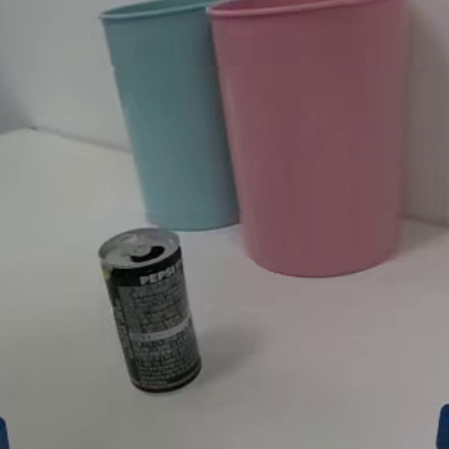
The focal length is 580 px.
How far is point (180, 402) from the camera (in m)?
0.390
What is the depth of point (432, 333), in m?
0.420
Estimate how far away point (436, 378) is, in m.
0.377
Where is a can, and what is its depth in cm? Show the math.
Position in the image: (151, 312)
Edges: (135, 229), (167, 392)
Apparent span = √((167 - 135)² + (392 - 229)²) = 166 px
True span ≈ 11.3 cm
Distance = focal length · true span / apparent span = 580 · 11.3 / 166 = 39.5 cm
